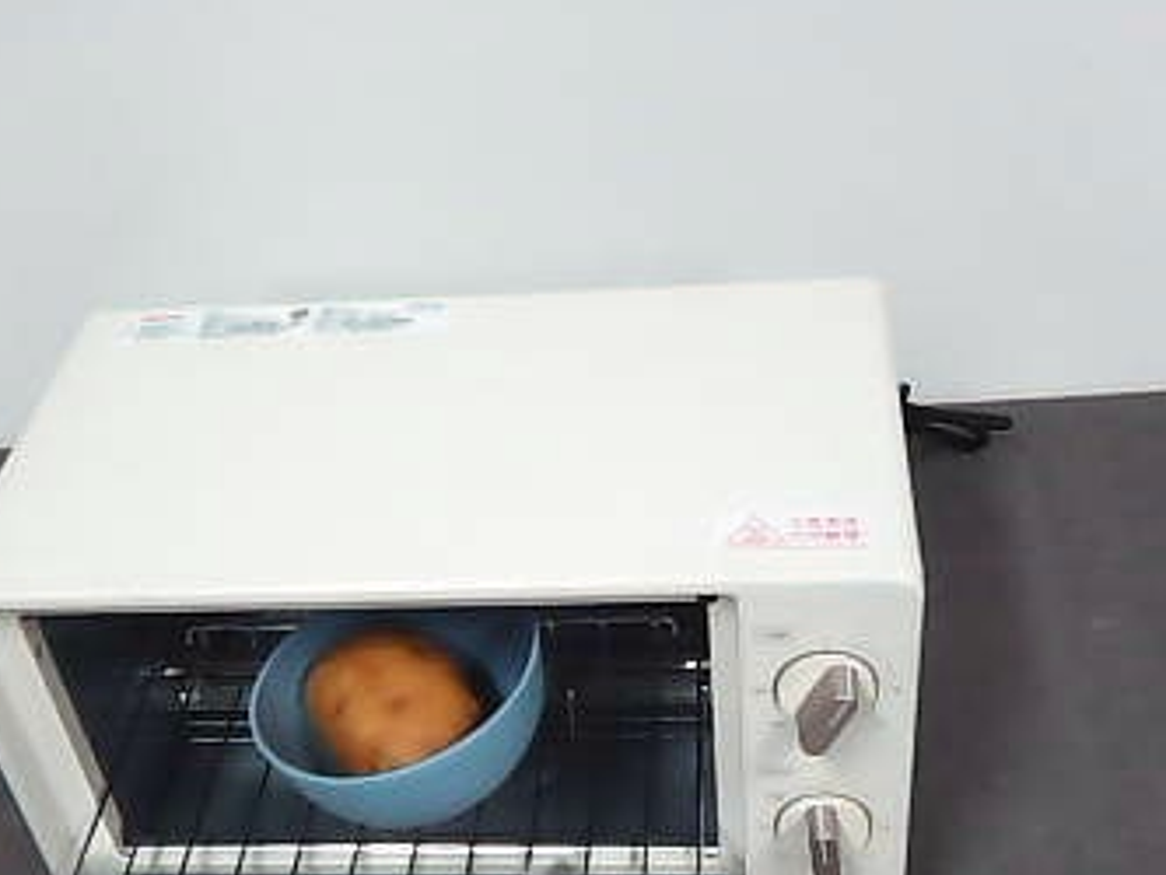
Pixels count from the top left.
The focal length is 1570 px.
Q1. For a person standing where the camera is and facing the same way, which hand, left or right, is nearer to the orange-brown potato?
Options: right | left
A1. left

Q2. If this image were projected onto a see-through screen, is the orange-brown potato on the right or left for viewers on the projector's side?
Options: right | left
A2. left

